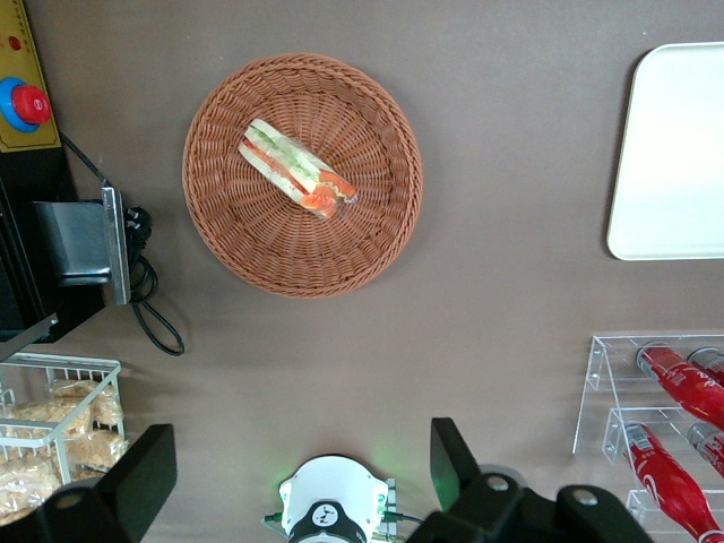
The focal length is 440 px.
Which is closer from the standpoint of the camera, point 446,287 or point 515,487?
point 515,487

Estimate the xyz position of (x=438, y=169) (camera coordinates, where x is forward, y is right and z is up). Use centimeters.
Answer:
(57.5, 9.6, 14.2)

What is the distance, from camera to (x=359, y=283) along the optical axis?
575 millimetres

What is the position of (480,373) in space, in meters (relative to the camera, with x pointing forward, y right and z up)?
(0.679, 0.178, -0.149)

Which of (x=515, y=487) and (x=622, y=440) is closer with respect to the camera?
(x=515, y=487)

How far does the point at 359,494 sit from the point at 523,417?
0.298 metres

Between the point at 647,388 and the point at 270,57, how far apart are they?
2.338 feet

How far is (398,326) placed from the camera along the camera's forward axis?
0.655 m

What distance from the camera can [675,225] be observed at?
1.933 feet

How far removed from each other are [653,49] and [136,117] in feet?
2.111

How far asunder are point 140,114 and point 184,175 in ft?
0.367

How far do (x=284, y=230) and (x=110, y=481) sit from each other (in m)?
0.502

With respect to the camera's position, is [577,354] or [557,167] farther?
[577,354]

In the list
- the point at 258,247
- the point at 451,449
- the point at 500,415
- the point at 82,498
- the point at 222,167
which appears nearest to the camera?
the point at 82,498

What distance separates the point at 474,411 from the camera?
70.3 centimetres

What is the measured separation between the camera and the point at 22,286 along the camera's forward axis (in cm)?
50.1

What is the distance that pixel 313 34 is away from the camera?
0.524 m

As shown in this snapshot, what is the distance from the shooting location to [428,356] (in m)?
0.671

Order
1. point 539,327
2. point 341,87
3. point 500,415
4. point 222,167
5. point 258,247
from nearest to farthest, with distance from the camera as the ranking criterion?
point 341,87
point 222,167
point 258,247
point 539,327
point 500,415

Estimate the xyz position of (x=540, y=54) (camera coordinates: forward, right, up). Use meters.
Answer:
(0.525, 0.211, 0.268)

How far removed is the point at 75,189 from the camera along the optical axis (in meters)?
0.594

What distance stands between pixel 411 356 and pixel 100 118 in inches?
21.22

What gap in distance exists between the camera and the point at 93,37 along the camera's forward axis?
0.533 m
